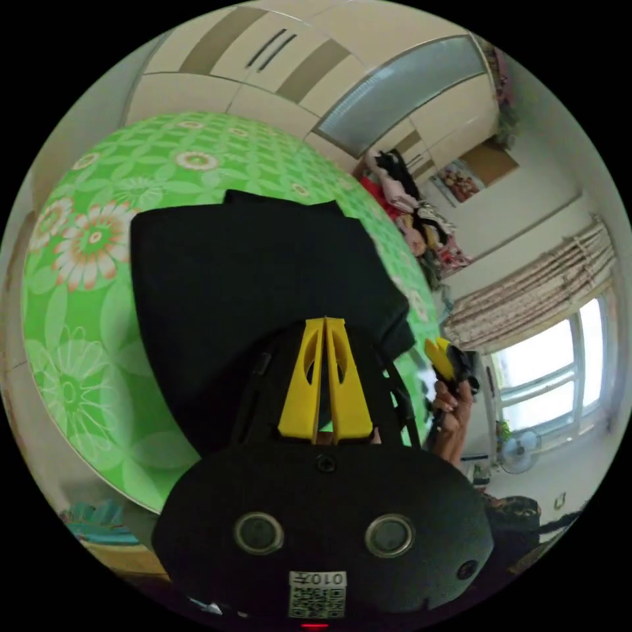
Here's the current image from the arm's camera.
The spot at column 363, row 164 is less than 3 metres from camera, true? Yes.
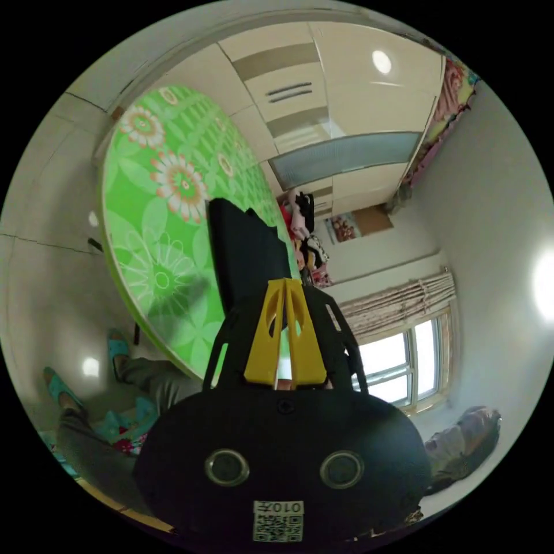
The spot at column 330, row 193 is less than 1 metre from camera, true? No.
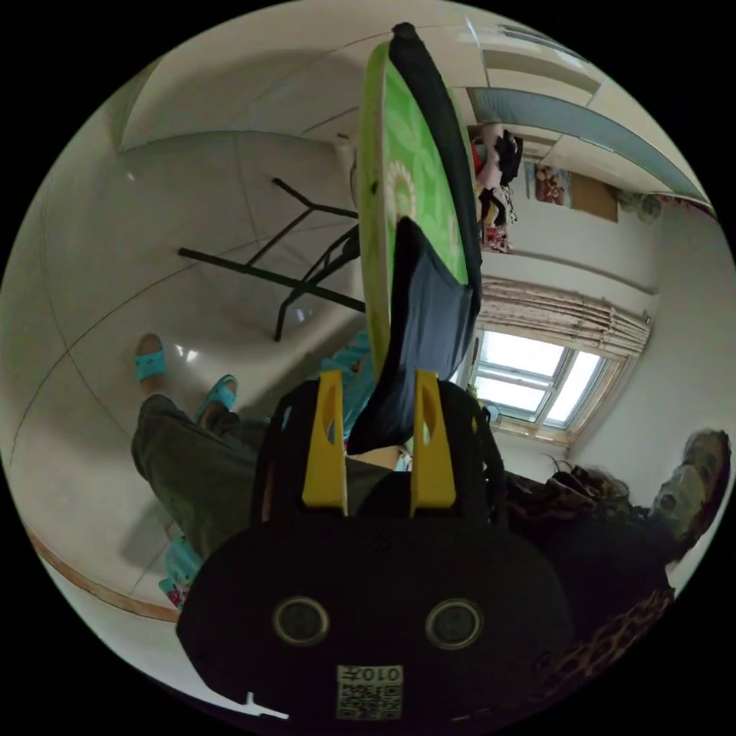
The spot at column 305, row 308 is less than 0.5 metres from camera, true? No.
